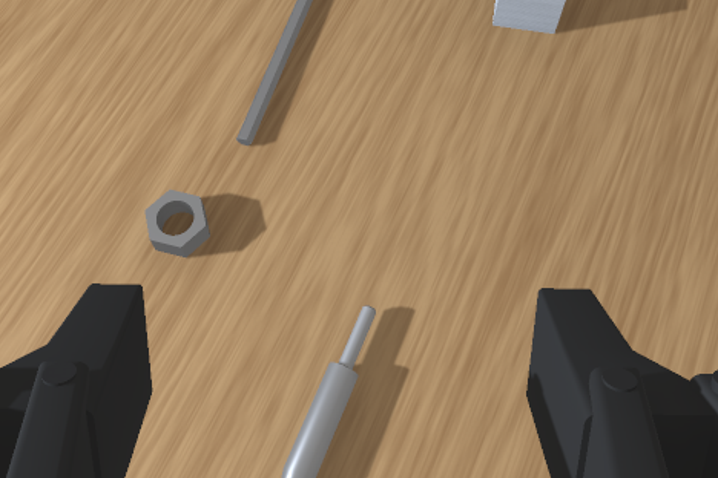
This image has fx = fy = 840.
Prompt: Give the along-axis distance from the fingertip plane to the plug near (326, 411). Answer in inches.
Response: 1.9

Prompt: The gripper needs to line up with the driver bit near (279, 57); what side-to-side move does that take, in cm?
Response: 2.0 to the left

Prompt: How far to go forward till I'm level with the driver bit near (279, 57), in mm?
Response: 138

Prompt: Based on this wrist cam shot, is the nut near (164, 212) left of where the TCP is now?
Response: yes

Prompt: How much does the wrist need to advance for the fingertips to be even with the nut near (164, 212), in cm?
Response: 9.6

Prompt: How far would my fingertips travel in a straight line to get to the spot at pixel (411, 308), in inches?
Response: 3.6

